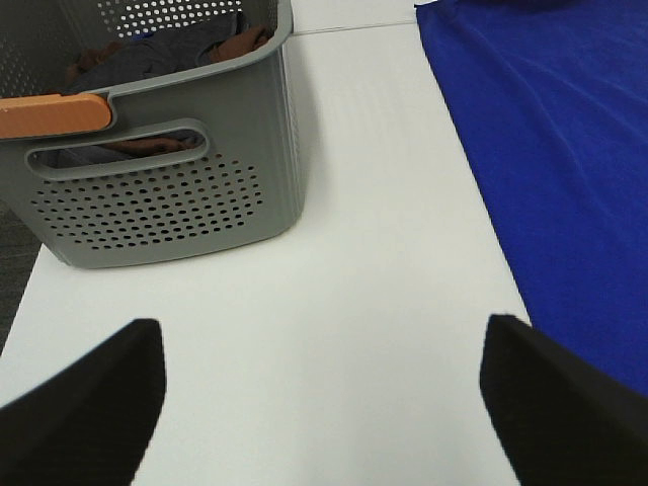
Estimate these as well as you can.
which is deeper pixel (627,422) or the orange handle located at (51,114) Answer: the orange handle located at (51,114)
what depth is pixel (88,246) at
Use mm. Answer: approx. 419 mm
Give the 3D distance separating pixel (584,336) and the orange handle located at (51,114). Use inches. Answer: approx. 15.6 in
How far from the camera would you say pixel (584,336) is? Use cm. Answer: approx. 37.9 cm
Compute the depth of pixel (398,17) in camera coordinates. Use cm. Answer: approx. 69.4 cm
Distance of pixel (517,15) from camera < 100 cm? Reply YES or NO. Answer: YES
